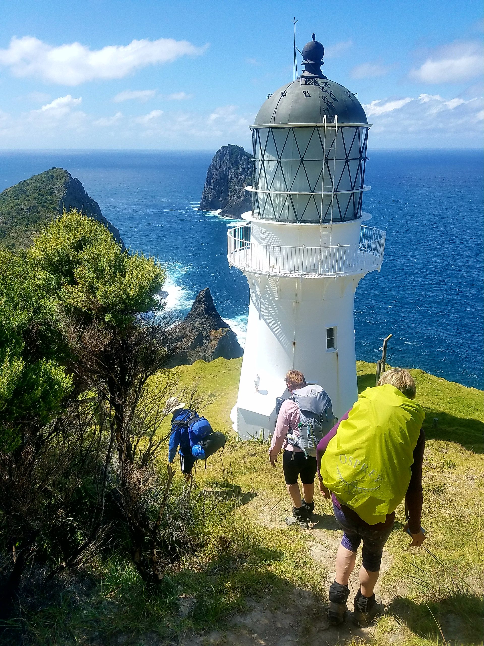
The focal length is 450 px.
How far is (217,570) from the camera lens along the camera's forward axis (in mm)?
5039

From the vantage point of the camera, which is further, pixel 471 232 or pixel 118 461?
pixel 471 232

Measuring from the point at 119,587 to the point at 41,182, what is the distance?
228ft

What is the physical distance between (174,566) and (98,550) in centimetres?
90

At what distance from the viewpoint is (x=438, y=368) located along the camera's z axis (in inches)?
1244

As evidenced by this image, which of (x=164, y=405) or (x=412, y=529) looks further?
(x=164, y=405)

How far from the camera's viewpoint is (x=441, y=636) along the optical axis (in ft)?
12.0

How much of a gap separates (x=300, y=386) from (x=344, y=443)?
8.09 feet

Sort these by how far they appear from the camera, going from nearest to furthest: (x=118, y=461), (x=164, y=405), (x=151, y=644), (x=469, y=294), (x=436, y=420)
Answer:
(x=151, y=644), (x=118, y=461), (x=164, y=405), (x=436, y=420), (x=469, y=294)

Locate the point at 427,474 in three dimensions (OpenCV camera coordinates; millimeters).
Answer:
(3272, 2655, 7859)

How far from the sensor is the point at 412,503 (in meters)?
3.81

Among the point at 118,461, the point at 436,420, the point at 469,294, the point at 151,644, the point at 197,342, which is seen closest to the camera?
the point at 151,644

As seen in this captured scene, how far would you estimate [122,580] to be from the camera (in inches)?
190

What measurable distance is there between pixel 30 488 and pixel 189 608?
6.70ft

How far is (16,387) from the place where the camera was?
170 inches

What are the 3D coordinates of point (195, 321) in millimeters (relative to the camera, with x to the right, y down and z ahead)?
(-3920, -139, 37844)

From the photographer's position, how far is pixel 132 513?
190 inches

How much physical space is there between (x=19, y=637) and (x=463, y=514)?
514cm

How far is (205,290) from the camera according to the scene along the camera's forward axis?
39469 millimetres

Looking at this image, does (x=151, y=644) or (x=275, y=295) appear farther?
(x=275, y=295)

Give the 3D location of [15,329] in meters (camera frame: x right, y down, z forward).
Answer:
(-2.84, 0.08, 5.59)

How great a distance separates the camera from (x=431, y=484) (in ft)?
22.8

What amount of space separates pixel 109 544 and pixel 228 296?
46.3m
